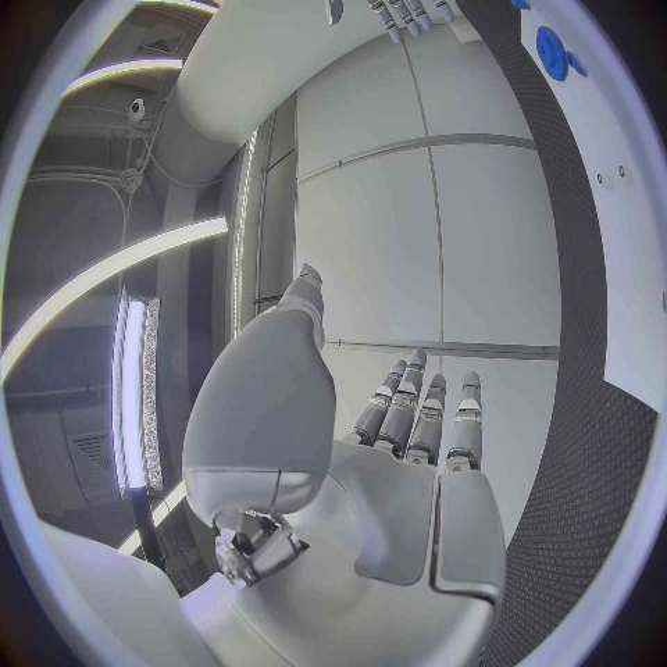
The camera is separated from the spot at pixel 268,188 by 168.9 centimeters.
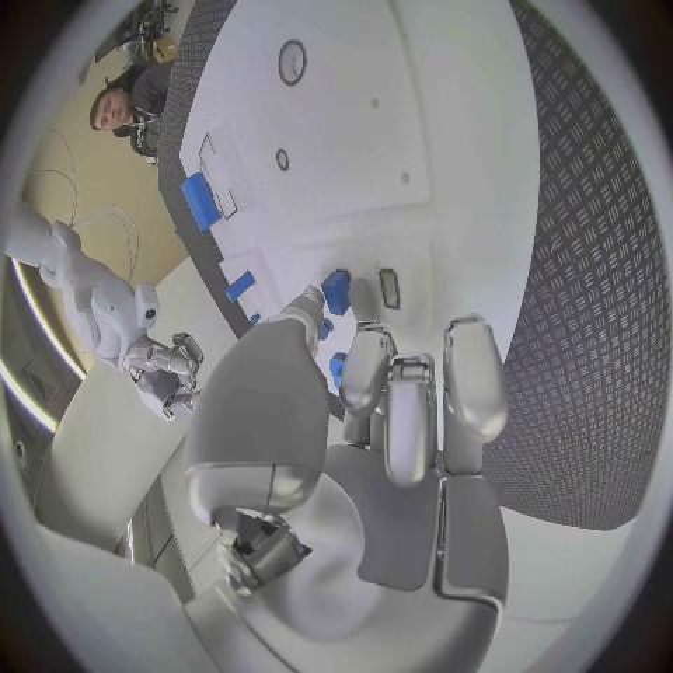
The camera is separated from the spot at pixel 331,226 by 11.5 centimeters.
